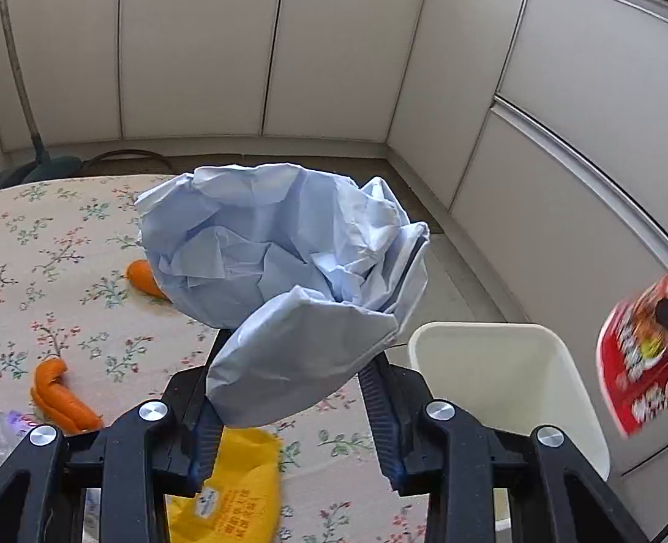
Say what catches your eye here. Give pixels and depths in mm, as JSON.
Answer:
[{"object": "bin", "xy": [514, 374], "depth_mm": 451}, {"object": "broom", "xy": [23, 93], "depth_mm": 527}, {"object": "crumpled pale blue paper", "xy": [281, 270], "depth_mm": 95}, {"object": "yellow packet", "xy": [226, 509], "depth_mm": 213}]

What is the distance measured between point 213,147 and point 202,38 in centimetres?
33.6

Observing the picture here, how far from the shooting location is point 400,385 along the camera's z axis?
93mm

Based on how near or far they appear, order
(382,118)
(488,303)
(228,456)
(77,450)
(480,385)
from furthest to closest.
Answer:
(382,118) > (488,303) > (480,385) > (228,456) > (77,450)

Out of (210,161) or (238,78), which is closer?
(238,78)

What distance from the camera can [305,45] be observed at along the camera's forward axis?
0.866m

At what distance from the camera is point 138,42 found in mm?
709

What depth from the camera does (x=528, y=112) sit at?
0.630 metres

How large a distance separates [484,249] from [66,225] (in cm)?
79.3

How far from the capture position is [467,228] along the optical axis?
0.858 meters

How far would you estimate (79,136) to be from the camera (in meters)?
0.818

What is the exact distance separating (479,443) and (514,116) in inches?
30.36

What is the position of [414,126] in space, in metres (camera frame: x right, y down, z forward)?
(0.237, -0.411, 1.014)

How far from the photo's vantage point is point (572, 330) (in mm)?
588

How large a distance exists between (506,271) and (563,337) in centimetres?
20.0

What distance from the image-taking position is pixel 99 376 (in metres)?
0.265

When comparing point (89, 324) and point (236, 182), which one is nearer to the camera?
point (236, 182)

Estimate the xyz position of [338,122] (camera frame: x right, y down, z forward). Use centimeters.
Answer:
(1.8, -44.3, 107.2)
